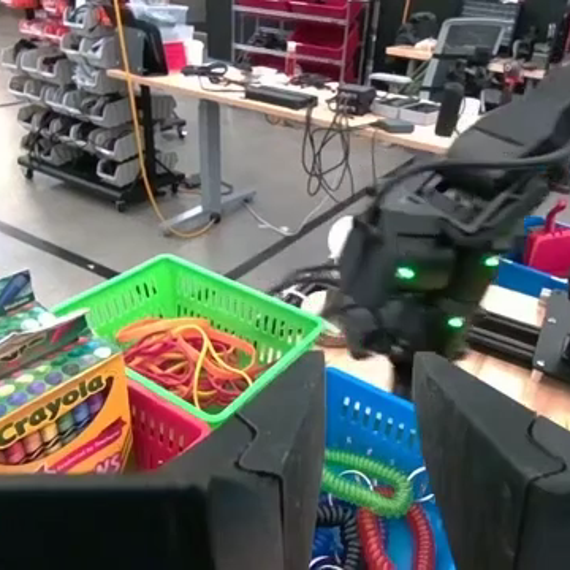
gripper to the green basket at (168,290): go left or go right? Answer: Left.
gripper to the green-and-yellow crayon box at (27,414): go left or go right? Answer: Left.
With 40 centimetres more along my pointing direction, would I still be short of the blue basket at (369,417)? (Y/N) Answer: N.
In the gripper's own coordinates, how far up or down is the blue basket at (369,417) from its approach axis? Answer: Down by 11 centimetres.
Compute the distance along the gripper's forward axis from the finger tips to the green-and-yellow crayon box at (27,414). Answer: 8 centimetres.
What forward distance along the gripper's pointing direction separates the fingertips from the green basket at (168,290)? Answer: 28 centimetres.
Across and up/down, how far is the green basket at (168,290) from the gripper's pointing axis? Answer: Left by 13 centimetres, down by 8 centimetres.
